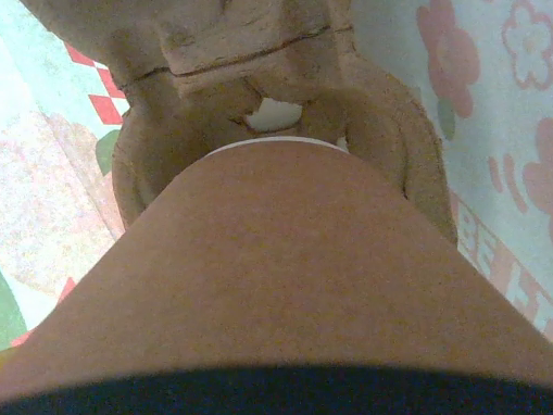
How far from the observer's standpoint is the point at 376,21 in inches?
5.89

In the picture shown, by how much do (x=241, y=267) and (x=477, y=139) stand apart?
14.7 centimetres

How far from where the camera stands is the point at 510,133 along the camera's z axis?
0.548 feet

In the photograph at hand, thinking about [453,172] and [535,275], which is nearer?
[453,172]

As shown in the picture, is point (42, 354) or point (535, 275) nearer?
point (42, 354)

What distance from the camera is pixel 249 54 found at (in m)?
0.13

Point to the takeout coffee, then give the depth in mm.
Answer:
(281,274), 53 mm

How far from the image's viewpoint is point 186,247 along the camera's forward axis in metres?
0.06

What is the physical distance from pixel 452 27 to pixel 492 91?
0.03 meters

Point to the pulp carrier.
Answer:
[261, 68]

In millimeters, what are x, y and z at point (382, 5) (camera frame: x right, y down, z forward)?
(38, -71, 147)

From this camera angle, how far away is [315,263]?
5.5 centimetres

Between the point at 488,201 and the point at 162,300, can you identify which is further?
the point at 488,201

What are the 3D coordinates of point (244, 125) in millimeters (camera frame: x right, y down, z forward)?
(-12, -32, 163)

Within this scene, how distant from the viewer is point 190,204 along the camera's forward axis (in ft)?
0.24

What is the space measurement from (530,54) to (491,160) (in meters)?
0.04

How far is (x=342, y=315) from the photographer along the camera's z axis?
0.156 ft

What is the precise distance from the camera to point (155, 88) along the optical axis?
14.0 cm

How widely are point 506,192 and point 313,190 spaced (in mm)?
140
